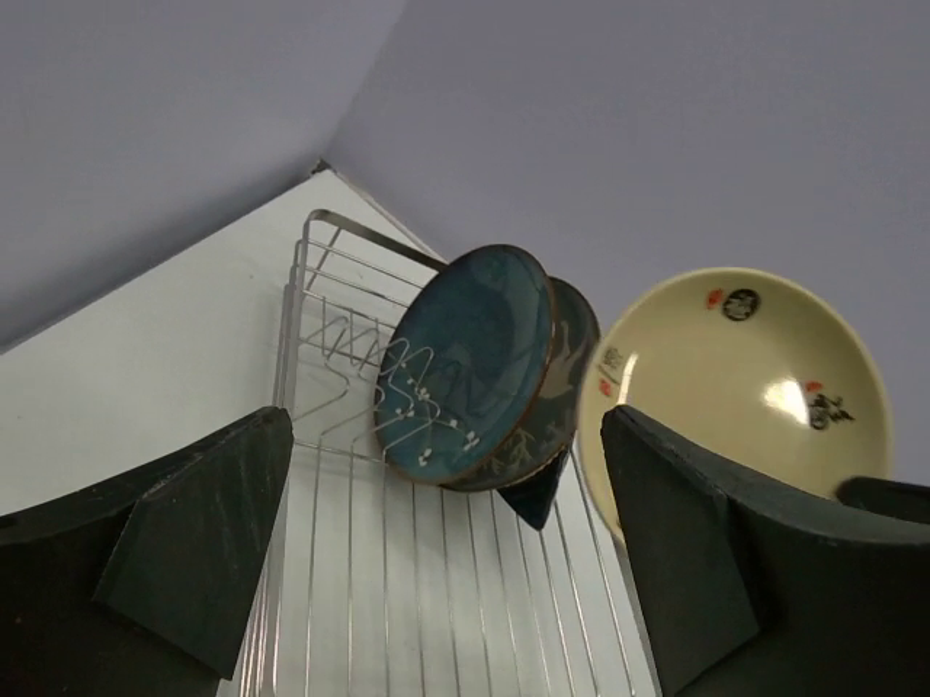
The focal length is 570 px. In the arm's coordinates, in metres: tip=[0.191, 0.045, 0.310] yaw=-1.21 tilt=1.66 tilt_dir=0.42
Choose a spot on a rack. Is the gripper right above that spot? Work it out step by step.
Rack: pixel (401, 588)
Spot straight below the gripper: (154, 689)
Error right in the picture ≈ 0.152 m
Error up in the picture ≈ 0.094 m
Picture right, in the arm's axes = (cos(yaw), sin(yaw)) = (cos(-1.21), sin(-1.21)) = (0.353, -0.936)
Picture up, in the arm's axes = (-sin(yaw), cos(yaw)) = (0.936, 0.353)
Move = error right · picture right + error up · picture up = 0.152 · (0.353, -0.936) + 0.094 · (0.936, 0.353) = (0.142, -0.109) m
Target = tip + move = (0.191, 0.045) + (0.142, -0.109) = (0.333, -0.064) m
Length of the move = √(0.142² + (-0.109)²) = 0.179 m
Lined up (within 0.02 m)? 0.179 ≥ 0.02, so no
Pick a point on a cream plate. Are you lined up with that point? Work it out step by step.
Cream plate: pixel (734, 356)
Spot straight below the gripper: (154, 689)
Error right in the picture ≈ 0.160 m
Error up in the picture ≈ 0.105 m
Picture right, in the arm's axes = (cos(yaw), sin(yaw)) = (cos(-1.21), sin(-1.21)) = (0.353, -0.936)
Picture up, in the arm's axes = (-sin(yaw), cos(yaw)) = (0.936, 0.353)
Move = error right · picture right + error up · picture up = 0.160 · (0.353, -0.936) + 0.105 · (0.936, 0.353) = (0.155, -0.113) m
Target = tip + move = (0.191, 0.045) + (0.155, -0.113) = (0.346, -0.068) m
Length of the move = √(0.155² + (-0.113)²) = 0.192 m
Lined up (within 0.02 m)? 0.192 ≥ 0.02, so no
